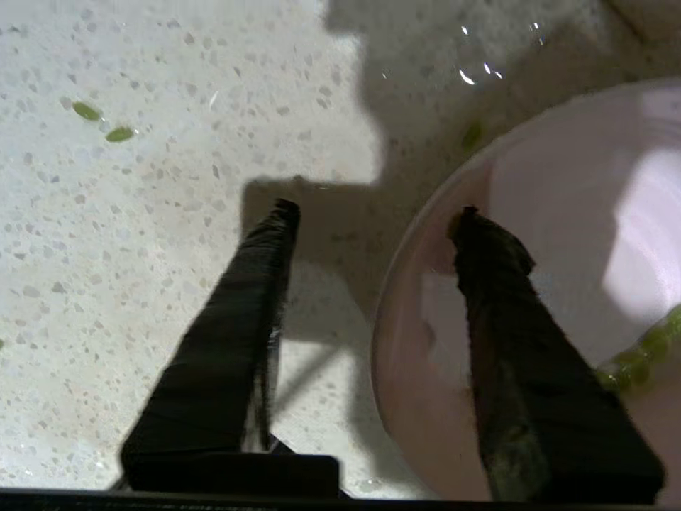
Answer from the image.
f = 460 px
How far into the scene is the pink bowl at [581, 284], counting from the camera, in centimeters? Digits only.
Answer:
15.9
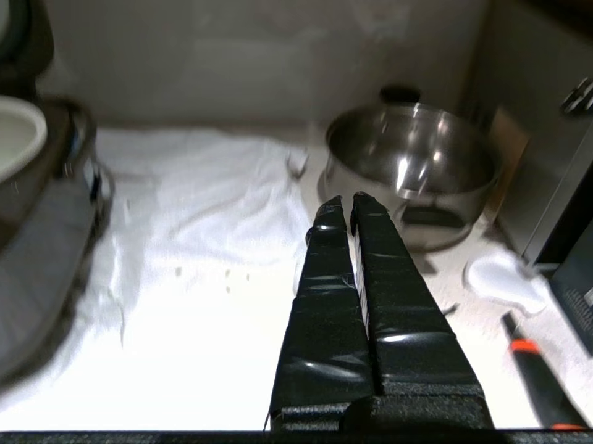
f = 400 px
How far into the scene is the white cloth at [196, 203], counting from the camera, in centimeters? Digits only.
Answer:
60.8
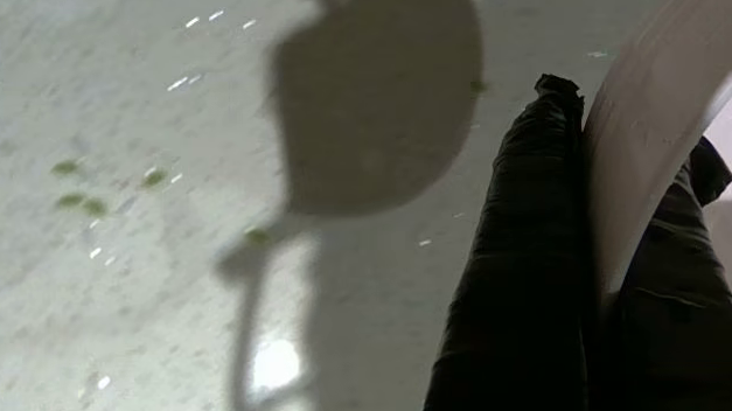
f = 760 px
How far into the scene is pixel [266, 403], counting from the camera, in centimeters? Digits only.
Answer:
32.3
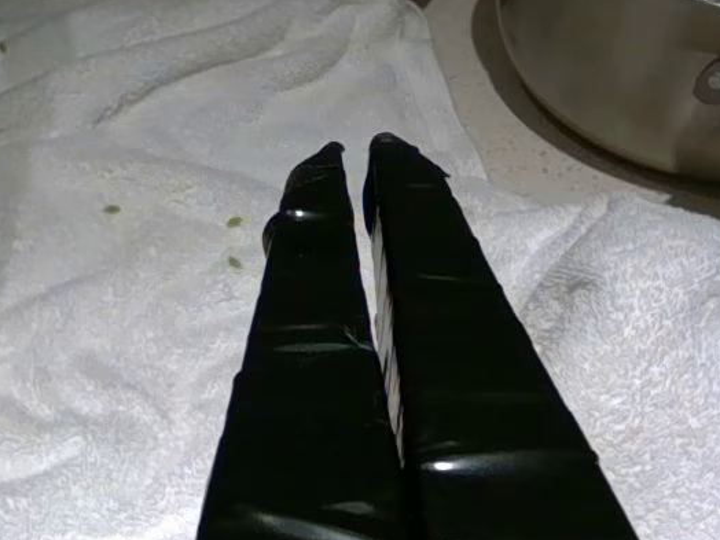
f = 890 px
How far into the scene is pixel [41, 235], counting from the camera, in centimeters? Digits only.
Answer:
42.1
